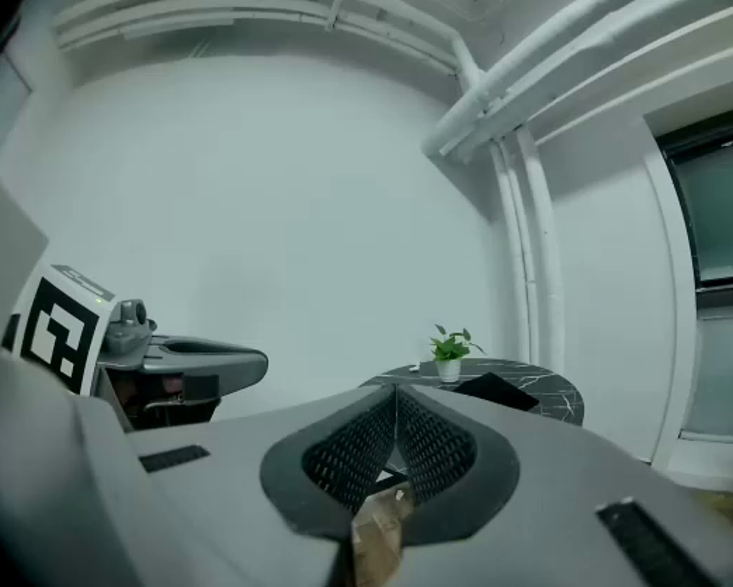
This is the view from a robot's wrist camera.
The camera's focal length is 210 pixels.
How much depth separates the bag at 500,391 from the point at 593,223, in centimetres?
About 13.6 centimetres
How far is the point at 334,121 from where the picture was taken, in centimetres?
About 95.3 centimetres
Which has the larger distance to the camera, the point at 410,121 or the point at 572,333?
The point at 410,121
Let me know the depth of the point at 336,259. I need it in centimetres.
About 93.9 centimetres
